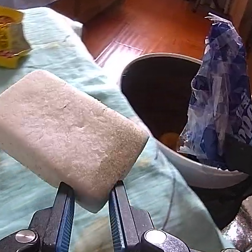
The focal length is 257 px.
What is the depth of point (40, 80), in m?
0.144
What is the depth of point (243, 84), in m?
0.149
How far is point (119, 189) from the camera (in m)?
0.110
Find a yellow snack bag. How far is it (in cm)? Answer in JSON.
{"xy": [5, 42], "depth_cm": 24.4}
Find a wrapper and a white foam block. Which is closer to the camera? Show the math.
Wrapper: at (221, 104), depth ≈ 15.2 cm
White foam block: at (63, 133), depth ≈ 12.5 cm
Compare the depths: 12.5 < 15.2
Closer: white foam block
